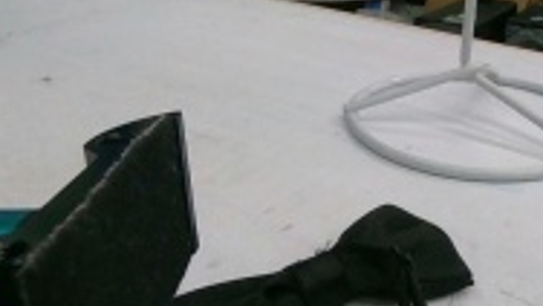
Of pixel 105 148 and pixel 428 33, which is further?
pixel 428 33

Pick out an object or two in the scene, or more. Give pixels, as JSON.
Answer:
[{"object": "black bow tie", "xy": [316, 301]}]

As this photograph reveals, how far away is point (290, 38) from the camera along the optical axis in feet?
1.56

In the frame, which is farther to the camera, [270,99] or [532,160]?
[270,99]

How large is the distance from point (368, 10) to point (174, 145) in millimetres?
3067

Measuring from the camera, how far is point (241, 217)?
9.94 inches

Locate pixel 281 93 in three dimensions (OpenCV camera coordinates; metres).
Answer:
(0.007, -0.035, 0.373)

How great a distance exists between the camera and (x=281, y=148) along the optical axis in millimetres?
307

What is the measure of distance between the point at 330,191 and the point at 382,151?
41 millimetres

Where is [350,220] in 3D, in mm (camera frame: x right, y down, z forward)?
(32, 26, 246)

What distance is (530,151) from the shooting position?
11.51 inches

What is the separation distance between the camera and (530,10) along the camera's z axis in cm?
183.6

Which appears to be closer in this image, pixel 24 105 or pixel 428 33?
pixel 24 105

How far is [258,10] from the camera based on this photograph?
55.7 centimetres

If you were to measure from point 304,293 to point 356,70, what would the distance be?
0.790 ft

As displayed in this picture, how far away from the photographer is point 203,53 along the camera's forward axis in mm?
446

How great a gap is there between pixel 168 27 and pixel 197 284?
32.8 cm

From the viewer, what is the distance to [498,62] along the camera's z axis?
41.2 centimetres
